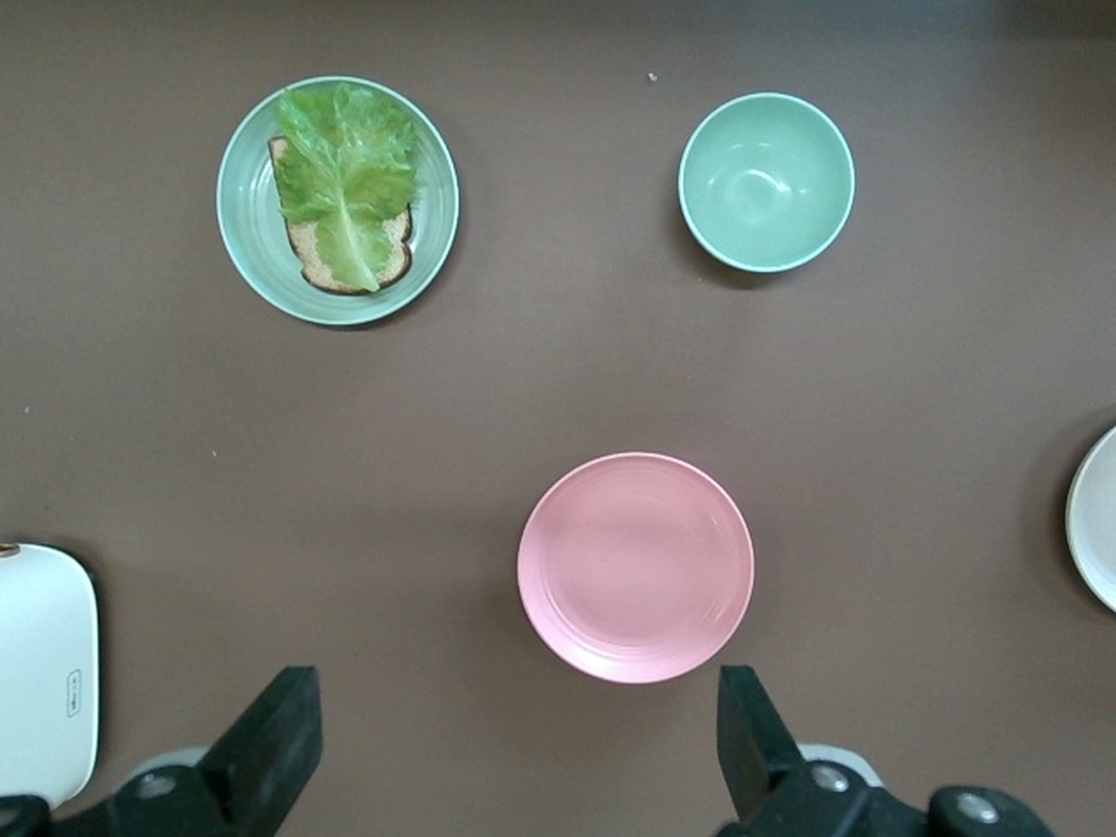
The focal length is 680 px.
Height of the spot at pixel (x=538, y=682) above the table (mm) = 0
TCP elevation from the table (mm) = 424
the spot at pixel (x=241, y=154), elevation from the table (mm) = 16
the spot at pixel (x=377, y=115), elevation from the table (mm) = 24
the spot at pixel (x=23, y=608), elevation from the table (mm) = 87
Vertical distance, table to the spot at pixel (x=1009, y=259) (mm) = 0
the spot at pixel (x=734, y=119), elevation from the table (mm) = 28
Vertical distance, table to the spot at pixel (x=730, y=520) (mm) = 20
